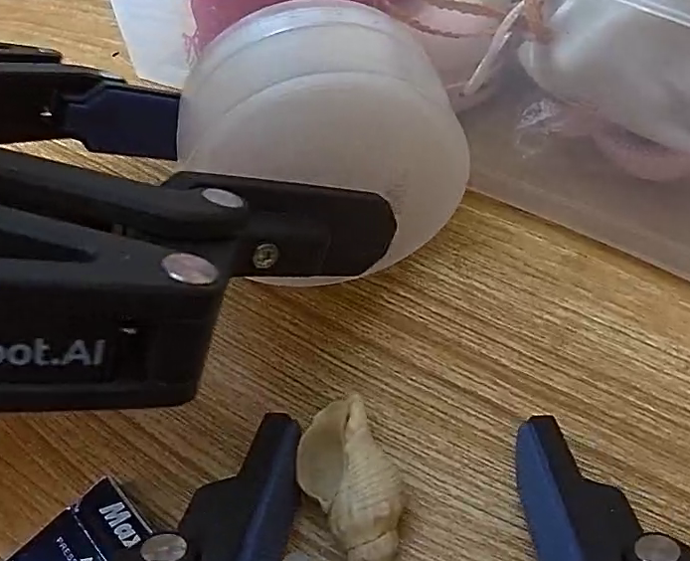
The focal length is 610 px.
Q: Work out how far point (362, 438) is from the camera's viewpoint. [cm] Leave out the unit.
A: 12.5
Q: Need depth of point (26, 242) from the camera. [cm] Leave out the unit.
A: 6.7
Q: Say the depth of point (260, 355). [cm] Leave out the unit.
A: 14.5
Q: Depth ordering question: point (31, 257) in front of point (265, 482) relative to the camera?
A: Yes.
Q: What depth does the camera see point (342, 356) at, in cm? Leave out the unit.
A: 14.2
